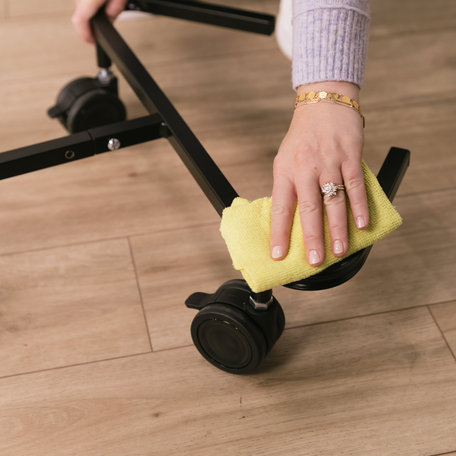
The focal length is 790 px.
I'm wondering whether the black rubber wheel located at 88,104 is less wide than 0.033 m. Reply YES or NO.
NO
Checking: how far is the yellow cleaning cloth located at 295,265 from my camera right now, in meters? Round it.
0.64 m
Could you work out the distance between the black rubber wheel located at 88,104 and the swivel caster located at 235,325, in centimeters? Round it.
39 cm
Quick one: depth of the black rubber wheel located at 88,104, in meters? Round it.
0.95 m
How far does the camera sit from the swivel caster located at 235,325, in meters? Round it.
0.69 m
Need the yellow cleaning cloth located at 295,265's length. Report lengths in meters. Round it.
0.14 m
